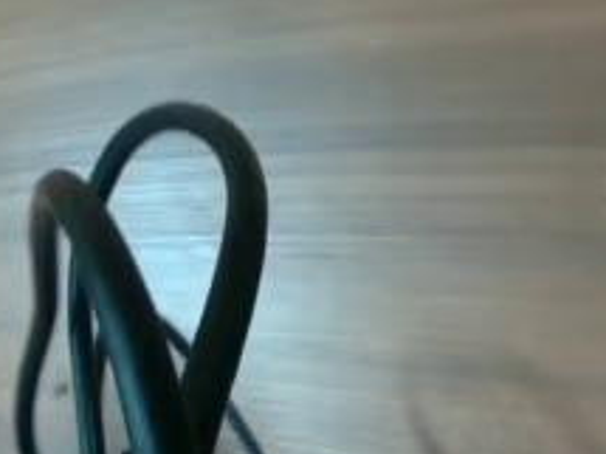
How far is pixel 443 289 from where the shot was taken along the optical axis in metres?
0.42

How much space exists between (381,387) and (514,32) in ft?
0.56

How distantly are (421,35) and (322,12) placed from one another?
0.06 m

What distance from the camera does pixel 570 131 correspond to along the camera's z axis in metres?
0.41

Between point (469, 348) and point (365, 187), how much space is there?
0.09m

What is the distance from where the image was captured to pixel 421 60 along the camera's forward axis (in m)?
0.44

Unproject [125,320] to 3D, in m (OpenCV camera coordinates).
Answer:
(-0.020, 0.011, 0.103)

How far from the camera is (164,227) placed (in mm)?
489

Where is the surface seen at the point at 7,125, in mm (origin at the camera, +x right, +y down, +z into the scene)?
(-188, -64, 558)

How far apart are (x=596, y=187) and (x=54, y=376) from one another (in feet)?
0.97

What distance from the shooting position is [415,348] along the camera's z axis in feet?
1.37

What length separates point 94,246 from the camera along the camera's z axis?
0.379 ft

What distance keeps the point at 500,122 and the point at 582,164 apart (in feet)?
0.13

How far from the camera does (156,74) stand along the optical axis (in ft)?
1.69

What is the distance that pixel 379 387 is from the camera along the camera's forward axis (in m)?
0.42

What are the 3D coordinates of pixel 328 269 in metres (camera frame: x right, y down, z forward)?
(0.010, 0.020, 0.443)

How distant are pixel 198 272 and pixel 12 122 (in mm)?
177

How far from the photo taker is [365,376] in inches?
16.71
